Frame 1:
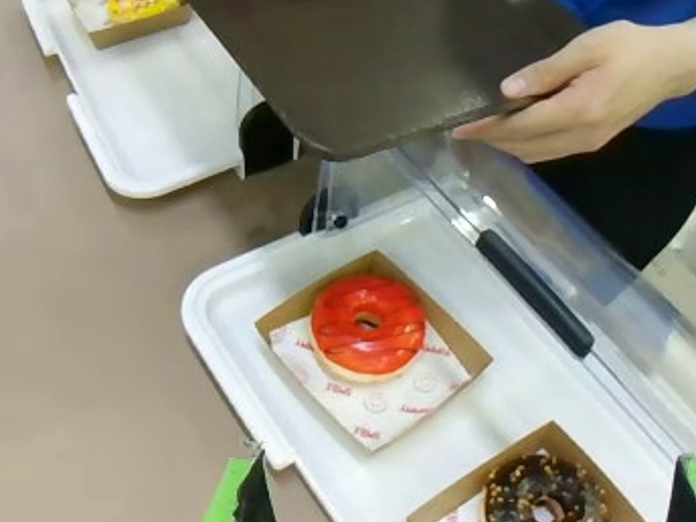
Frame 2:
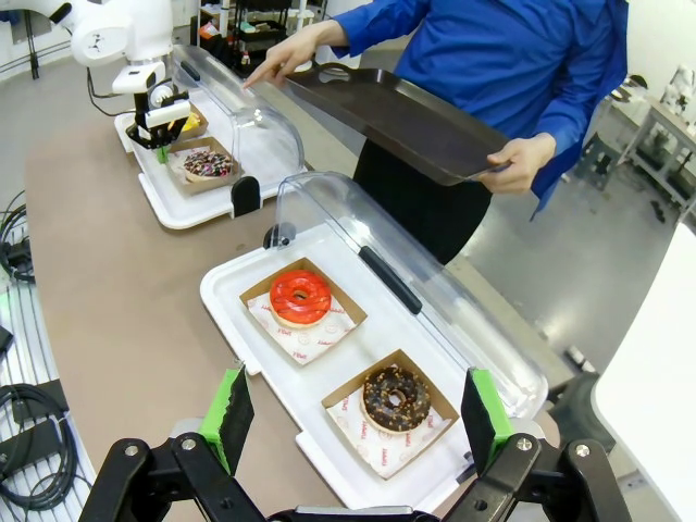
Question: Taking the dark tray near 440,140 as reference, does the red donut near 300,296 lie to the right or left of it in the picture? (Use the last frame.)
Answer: left

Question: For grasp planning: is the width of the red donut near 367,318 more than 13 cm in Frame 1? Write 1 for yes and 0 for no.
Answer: 0

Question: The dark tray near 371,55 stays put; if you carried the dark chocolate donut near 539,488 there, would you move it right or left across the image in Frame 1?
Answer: left

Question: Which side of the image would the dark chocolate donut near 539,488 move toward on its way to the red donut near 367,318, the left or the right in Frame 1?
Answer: left

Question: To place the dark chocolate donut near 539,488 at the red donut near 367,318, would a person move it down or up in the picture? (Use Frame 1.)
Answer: up

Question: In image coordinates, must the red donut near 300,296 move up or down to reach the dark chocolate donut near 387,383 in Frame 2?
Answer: down

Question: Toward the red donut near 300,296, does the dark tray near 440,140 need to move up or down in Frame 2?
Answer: down

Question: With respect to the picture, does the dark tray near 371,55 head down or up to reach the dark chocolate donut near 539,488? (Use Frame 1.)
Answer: down

